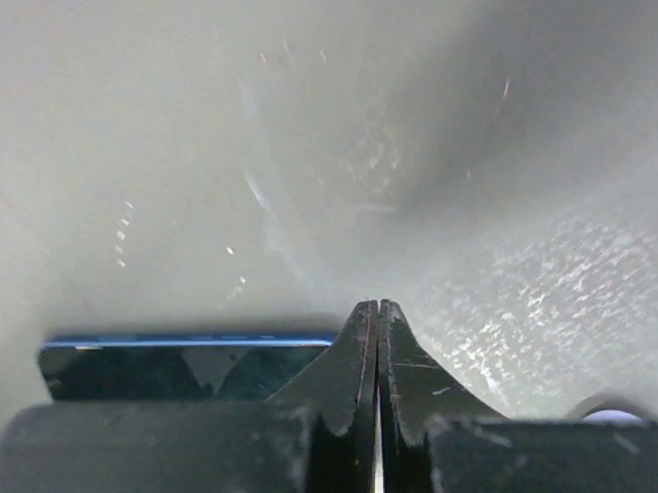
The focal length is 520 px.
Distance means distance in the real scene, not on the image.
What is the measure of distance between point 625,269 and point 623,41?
7.0cm

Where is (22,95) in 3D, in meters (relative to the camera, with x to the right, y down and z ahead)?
(-0.114, -0.056, 0.203)

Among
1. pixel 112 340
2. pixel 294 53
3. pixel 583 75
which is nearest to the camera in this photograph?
pixel 583 75

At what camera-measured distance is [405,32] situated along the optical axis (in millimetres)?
157

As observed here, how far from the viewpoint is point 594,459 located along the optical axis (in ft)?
0.10

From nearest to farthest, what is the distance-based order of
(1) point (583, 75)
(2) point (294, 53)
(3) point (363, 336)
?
(3) point (363, 336) < (1) point (583, 75) < (2) point (294, 53)

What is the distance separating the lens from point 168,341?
8.76 inches

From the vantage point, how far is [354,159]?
0.575 ft

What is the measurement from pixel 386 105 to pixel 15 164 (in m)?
0.15

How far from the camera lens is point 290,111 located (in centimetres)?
17.6

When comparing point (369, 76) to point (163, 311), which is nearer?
point (369, 76)

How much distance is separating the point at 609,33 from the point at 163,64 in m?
0.14

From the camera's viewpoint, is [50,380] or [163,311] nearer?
[163,311]

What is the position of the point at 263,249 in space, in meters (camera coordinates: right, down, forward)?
(-0.024, 0.001, 0.197)

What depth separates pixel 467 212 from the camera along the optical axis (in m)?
0.17

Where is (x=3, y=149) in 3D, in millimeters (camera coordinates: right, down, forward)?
(-127, -38, 215)

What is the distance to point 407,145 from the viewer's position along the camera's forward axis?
169mm

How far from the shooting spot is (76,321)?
23.5cm

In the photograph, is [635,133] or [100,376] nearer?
[635,133]

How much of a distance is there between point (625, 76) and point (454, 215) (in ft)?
0.21

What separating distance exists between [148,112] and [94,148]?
0.03 metres

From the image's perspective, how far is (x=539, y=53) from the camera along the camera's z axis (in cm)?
14.8

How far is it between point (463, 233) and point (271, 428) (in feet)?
0.49
